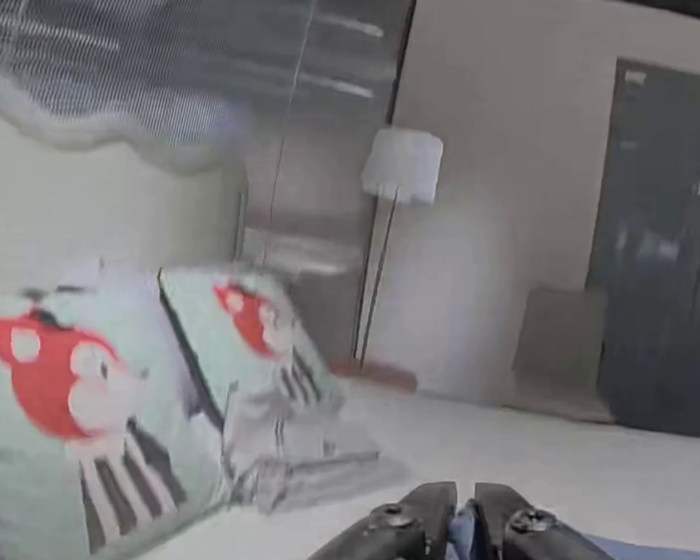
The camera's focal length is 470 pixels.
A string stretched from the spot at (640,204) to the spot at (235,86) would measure 2.32 meters.
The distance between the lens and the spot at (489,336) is 2.79 meters.
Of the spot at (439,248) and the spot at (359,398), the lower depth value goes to the spot at (359,398).
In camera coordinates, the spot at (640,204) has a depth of 2.44 meters.
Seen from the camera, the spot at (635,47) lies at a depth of 2.38 meters.
